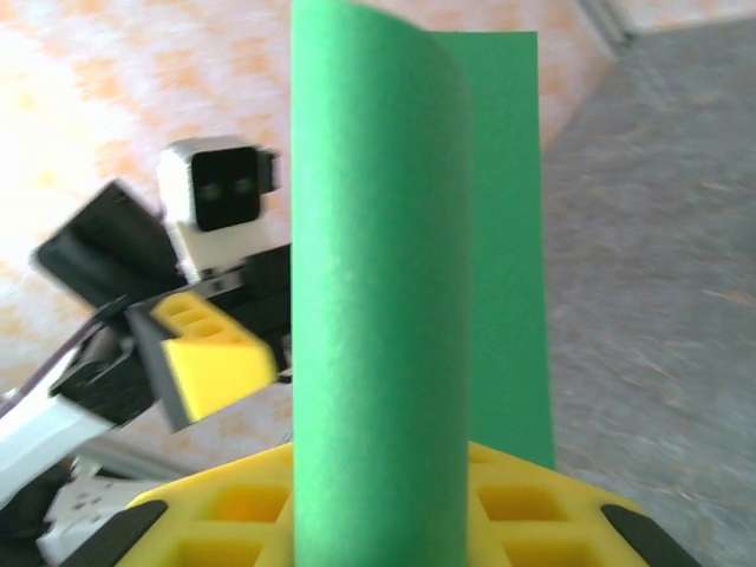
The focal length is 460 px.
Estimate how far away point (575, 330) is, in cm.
48.1
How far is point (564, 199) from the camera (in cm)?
60.8
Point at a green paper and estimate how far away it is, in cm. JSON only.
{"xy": [382, 118], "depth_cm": 4.7}
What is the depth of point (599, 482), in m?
0.38
